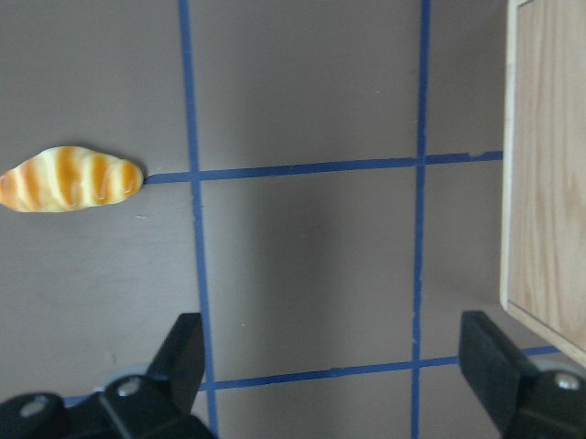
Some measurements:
(1) If you measured from the camera, would pixel (153, 347) or pixel (22, 417) be closer?
Solution: Pixel (22, 417) is the nearer one.
(2) Of the two, pixel (549, 273) and pixel (314, 386), which one is farther back?
Solution: It's pixel (314, 386).
(3) How much distance lies between pixel (27, 69) and pixel (439, 148), point to point? (Unit: centimeters)
Solution: Close to 41.4 centimeters.
(4) Say the depth of pixel (232, 275). (Unit: centimeters)
Solution: Depth: 46.0 centimeters.
(5) Estimate, in the real 3D scene, the distance from pixel (153, 347) to pixel (549, 273). (Unit: centimeters)
Solution: Roughly 41.3 centimeters.
(6) What is the depth value of pixel (27, 69)? (Unit: centimeters)
Solution: Estimated at 40.5 centimeters.
(7) What's the camera's distance to pixel (439, 148)? (Unit: centimeters)
Solution: 45.2 centimeters from the camera.
